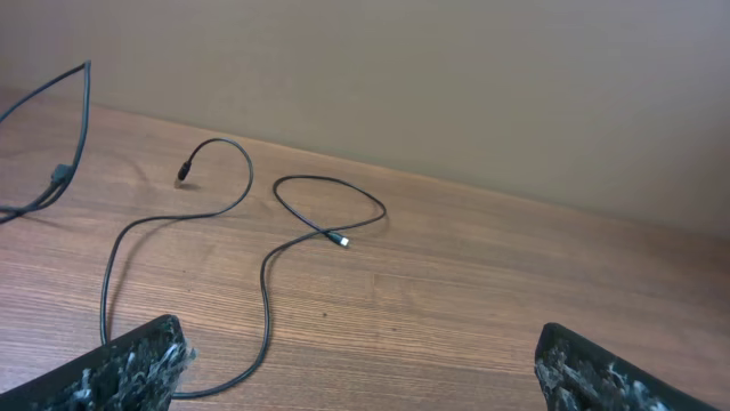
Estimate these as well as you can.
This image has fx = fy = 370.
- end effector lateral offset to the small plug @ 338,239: Left 3.1 centimetres
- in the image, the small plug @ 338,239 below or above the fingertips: Above
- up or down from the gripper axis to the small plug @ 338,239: Down
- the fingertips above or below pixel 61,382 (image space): Above
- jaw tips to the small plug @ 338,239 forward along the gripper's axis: 29.2 centimetres
